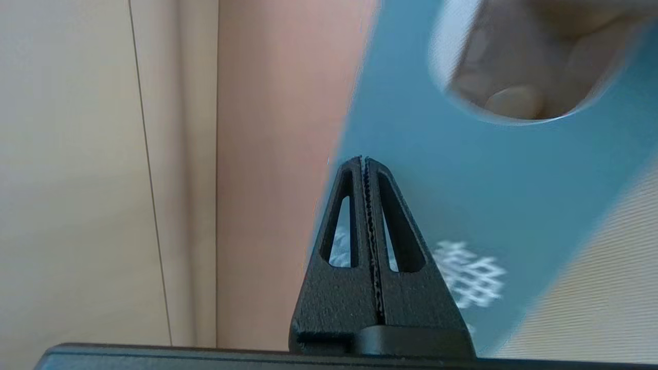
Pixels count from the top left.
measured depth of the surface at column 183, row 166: 465 millimeters
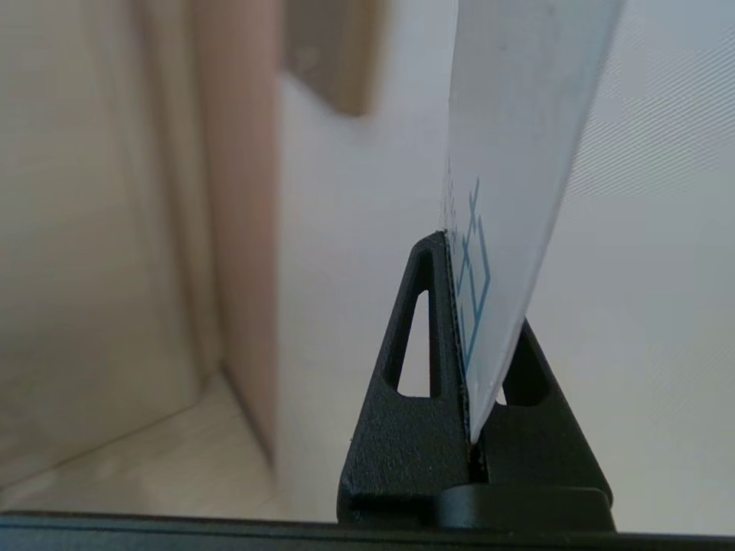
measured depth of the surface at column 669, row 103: 141 millimeters
